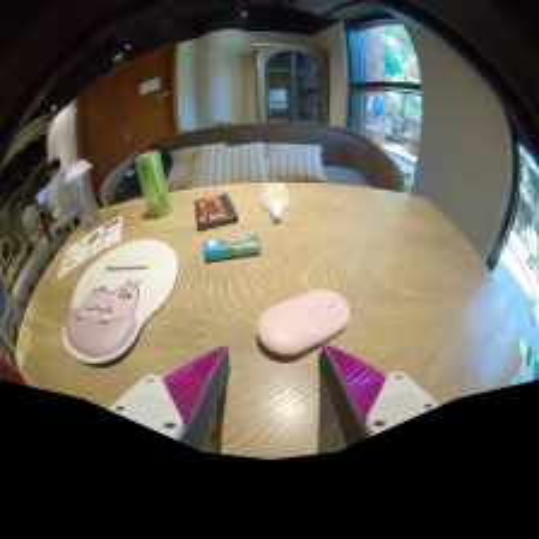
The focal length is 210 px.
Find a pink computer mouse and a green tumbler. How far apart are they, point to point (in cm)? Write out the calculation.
Pink computer mouse: pixel (299, 323), depth ≈ 20.0 cm
Green tumbler: pixel (147, 164), depth ≈ 33.1 cm
Offset in the image plane ≈ 37.9 cm
Depth offset = 33.1 - 20.0 = 13.1 cm
Straight-line distance = √(offset in the image plane² + depth offset²) = √(37.9² + 13.1²) = 40.1 cm
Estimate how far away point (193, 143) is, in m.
1.250
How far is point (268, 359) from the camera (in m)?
0.193
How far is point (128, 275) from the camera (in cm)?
28.1
